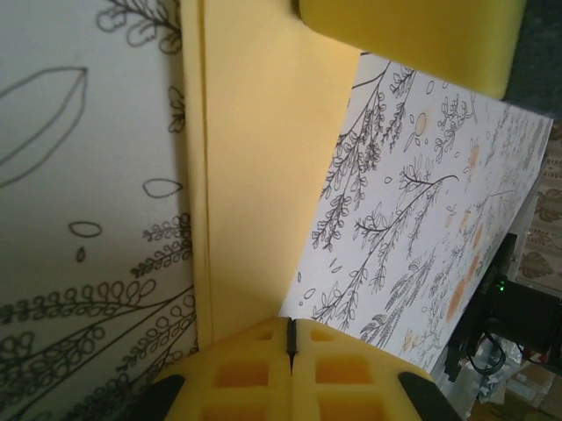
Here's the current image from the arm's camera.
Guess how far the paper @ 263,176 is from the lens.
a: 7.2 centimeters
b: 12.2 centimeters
a

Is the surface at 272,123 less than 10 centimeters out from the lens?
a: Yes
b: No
a

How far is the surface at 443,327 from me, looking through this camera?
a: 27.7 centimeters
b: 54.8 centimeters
a

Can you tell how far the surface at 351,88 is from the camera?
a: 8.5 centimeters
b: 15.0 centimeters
a

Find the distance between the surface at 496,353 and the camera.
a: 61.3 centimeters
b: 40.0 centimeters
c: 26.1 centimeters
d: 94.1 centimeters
b

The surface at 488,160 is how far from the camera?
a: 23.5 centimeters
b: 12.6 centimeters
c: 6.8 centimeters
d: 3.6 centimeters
a

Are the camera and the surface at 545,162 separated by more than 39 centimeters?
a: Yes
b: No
a

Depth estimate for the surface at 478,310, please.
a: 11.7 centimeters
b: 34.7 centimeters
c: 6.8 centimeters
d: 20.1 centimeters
b

